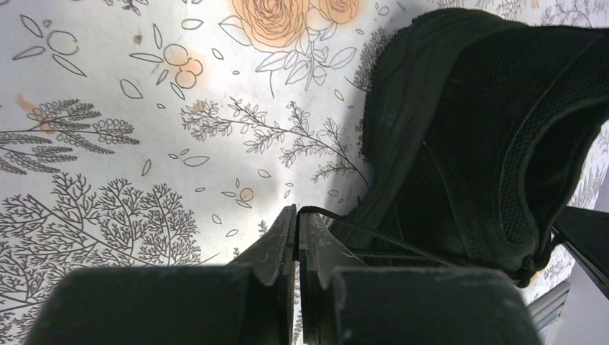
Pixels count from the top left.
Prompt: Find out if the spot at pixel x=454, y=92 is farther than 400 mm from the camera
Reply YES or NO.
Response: NO

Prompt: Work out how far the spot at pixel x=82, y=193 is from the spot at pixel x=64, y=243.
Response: 21 mm

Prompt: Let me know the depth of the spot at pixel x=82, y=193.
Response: 120 mm

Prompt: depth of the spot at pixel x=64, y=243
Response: 120 mm

